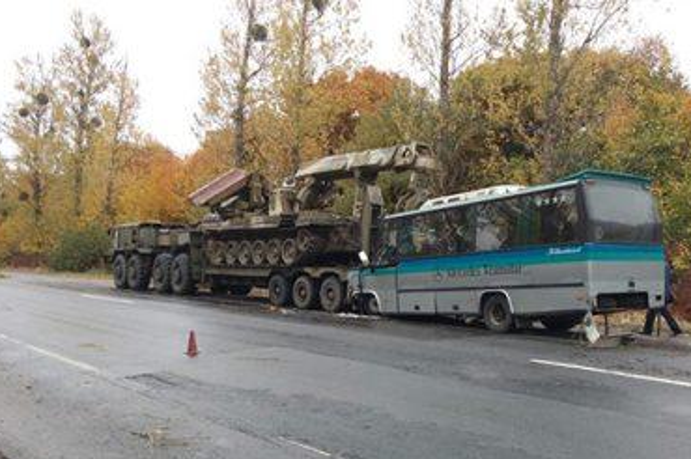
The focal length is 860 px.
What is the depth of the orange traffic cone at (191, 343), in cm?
1186.7
